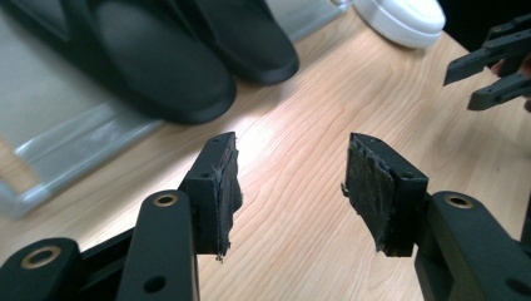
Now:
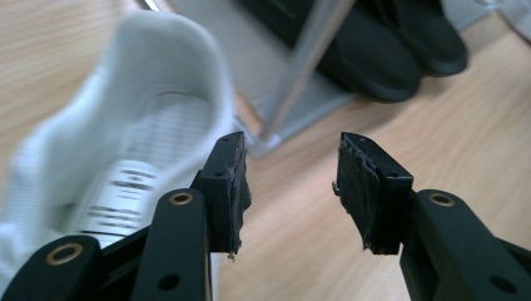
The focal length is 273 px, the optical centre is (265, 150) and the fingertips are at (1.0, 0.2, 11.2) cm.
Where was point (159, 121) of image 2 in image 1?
out of view
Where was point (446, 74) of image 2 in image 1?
[276, 82]
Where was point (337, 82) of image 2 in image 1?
[139, 108]
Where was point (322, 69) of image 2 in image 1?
[122, 96]
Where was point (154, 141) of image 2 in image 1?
out of view
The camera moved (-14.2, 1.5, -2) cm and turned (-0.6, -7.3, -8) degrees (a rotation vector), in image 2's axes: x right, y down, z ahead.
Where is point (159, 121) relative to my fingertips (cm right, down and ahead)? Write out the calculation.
Same point in image 1: out of view, so can't triangulate
Depth by eye ≈ 20.2 cm
Right of the camera = (x − centre x) × depth ÷ focal length = (159 − 265) × 20.2 ÷ 273 = -7.8 cm
Down from the camera = (y − centre y) × depth ÷ focal length = (121 − 150) × 20.2 ÷ 273 = -2.1 cm
Offset = (right, down, depth) − fingertips = (-7.8, -2.1, 20.2) − (1.0, 0.2, 11.2) = (-8.8, -2.3, 9.0) cm
Between the fingers? no
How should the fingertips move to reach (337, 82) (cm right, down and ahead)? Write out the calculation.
Same point in image 1: (139, 108)
Lens distortion: small
Without the rotation = (139, 108) rotated by (0.6, 7.3, 8) degrees = (186, 93)
Shift in x = 186 − 337 = -151 px
Pixels from centre = 186 − 265 = -79 px
Depth = (focal length × move right − pixels from centre × move ahead) ÷ shift = (273 × (-14.2) − (-79) × (-2)) ÷ (-151) = (-3876.6 − 158) ÷ (-151) = -4034.6 ÷ (-151) = 26.7 cm
Right of the camera = (x − centre x) × depth ÷ focal length = (337 − 265) × 26.7 ÷ 273 = 7.0 cm
Down from the camera = (y − centre y) × depth ÷ focal length = (82 − 150) × 26.7 ÷ 273 = -6.7 cm
Offset = (right, down, depth) − fingertips = (7.0, -6.7, 26.7) − (1.0, 0.2, 11.2) = (6.0, -6.9, 15.5) cm
Between the fingers? no
